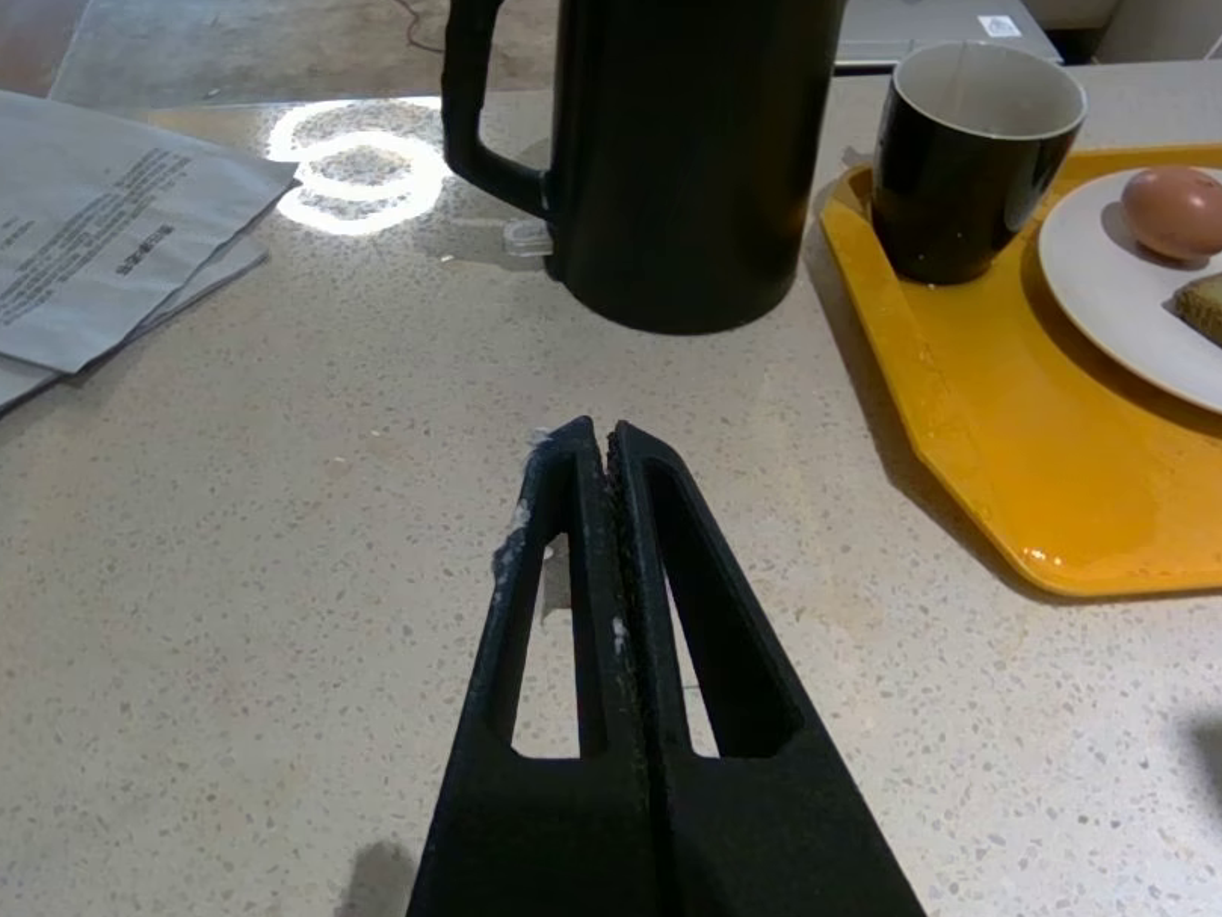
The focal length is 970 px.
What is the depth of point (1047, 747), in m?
0.36
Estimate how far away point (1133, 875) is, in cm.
33.6
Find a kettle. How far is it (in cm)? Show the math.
Pixel: (668, 194)
Edges: (444, 138), (817, 138)
Apparent span = 817 − 444 = 373 px
Real span ≈ 17.6 cm
Distance from the camera = focal length × real span ÷ apparent span = 970 × 17.6 ÷ 373 = 45.8 cm
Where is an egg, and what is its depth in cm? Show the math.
Pixel: (1178, 204)
Edges: (1181, 166), (1181, 260)
Apparent span = 260 − 166 = 94 px
Real span ≈ 4.9 cm
Distance from the camera = focal length × real span ÷ apparent span = 970 × 4.9 ÷ 94 = 50.6 cm
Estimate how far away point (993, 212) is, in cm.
47.8
